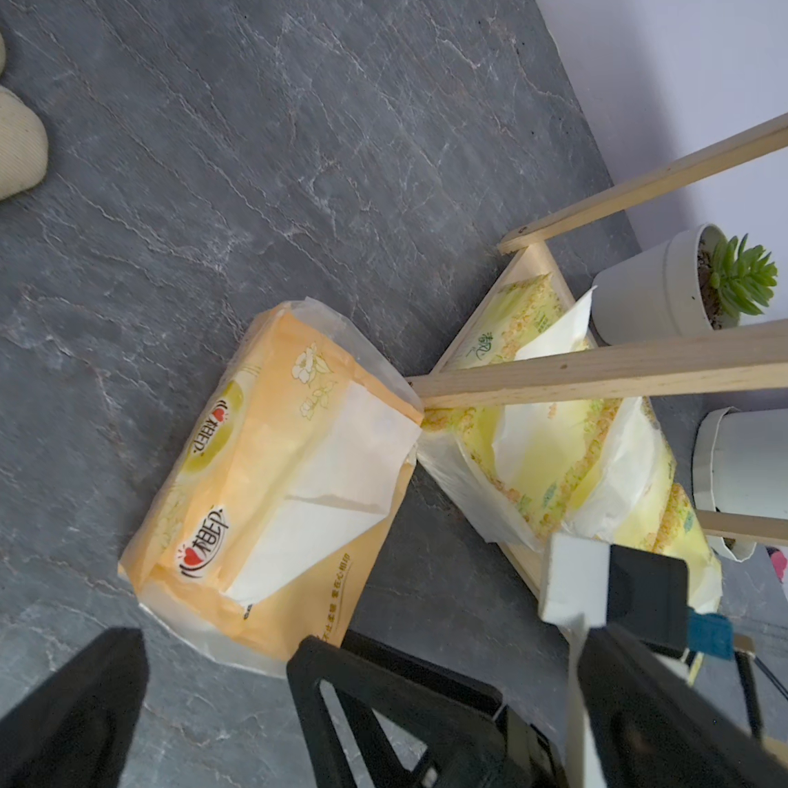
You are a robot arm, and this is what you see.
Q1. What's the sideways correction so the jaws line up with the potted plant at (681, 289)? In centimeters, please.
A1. right by 25.0

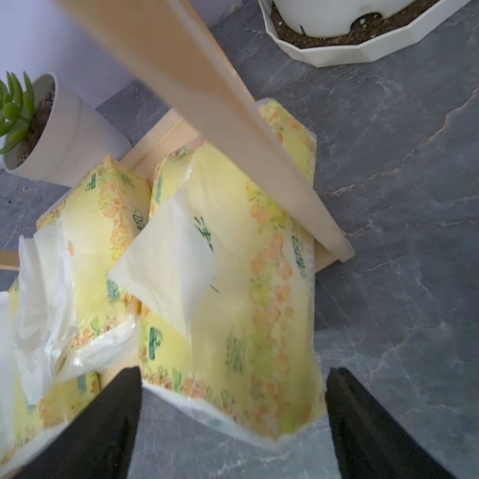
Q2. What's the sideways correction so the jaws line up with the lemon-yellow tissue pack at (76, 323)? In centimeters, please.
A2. left by 9.7

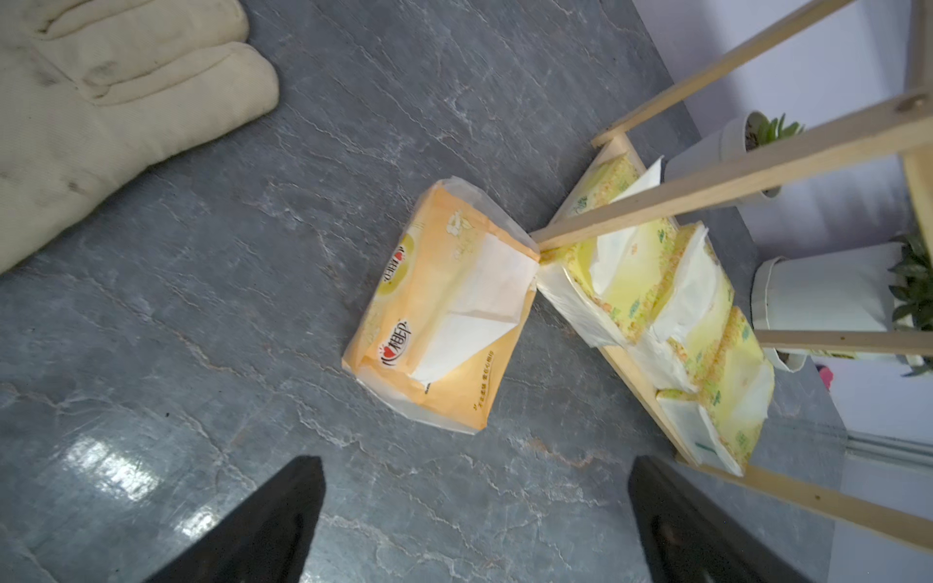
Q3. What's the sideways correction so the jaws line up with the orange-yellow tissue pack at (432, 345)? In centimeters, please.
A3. left by 2.4

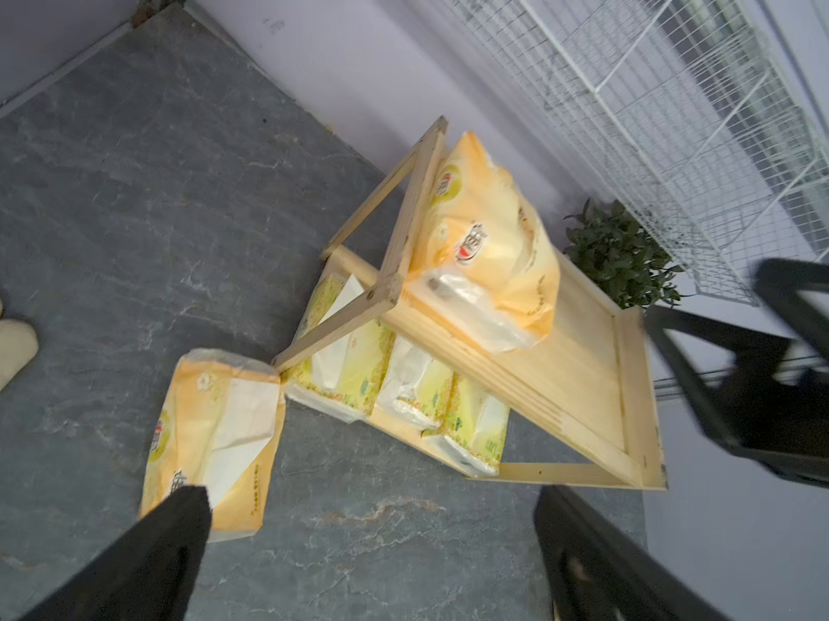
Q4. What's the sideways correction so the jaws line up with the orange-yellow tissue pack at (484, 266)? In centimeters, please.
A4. right by 7.3

